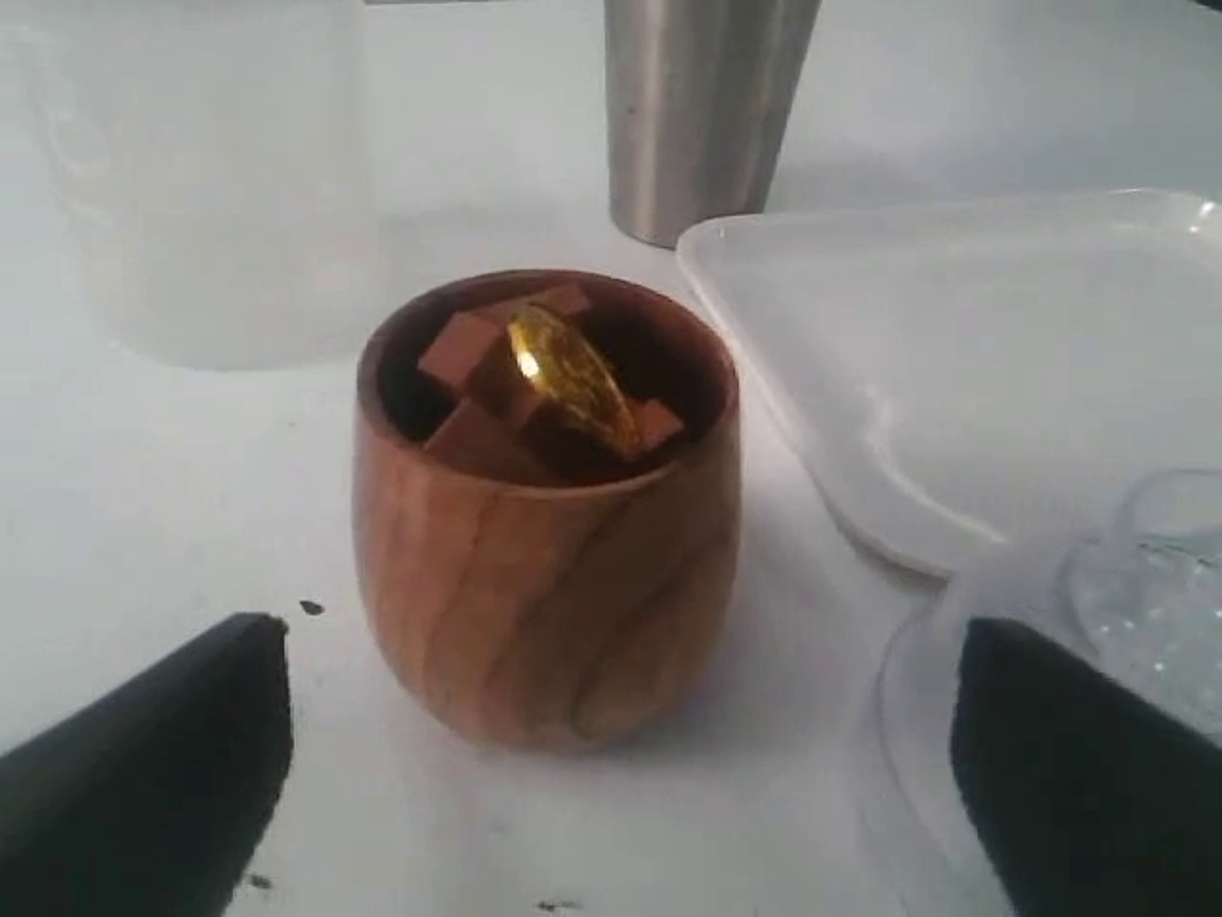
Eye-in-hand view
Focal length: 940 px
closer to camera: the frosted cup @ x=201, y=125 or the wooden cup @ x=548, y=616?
The wooden cup sits closer.
